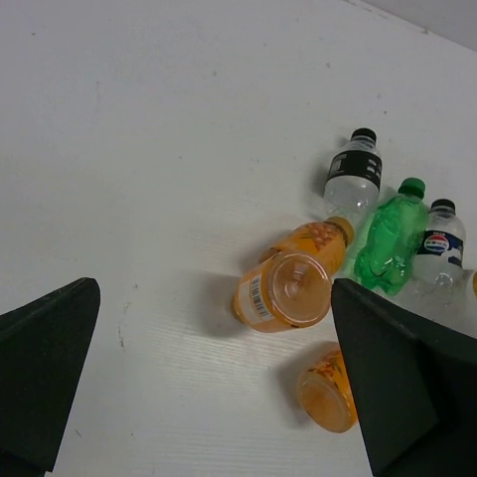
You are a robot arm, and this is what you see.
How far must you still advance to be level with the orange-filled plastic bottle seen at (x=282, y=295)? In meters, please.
0.073 metres
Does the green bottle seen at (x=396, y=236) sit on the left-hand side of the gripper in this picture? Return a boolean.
False
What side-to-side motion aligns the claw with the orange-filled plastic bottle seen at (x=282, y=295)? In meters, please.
Right: 0.046 metres
